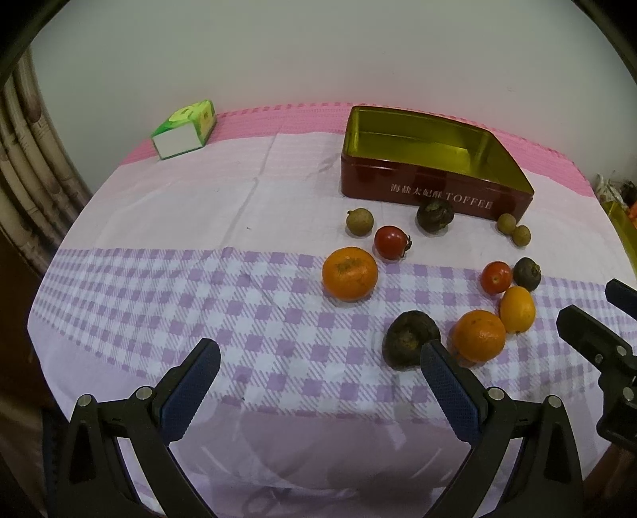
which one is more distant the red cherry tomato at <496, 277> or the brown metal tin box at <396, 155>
the brown metal tin box
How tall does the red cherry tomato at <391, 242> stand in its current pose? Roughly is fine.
approximately 24 millimeters
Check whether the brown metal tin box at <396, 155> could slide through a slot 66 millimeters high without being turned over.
yes
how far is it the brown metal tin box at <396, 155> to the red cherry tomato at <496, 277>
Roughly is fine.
approximately 224 millimeters
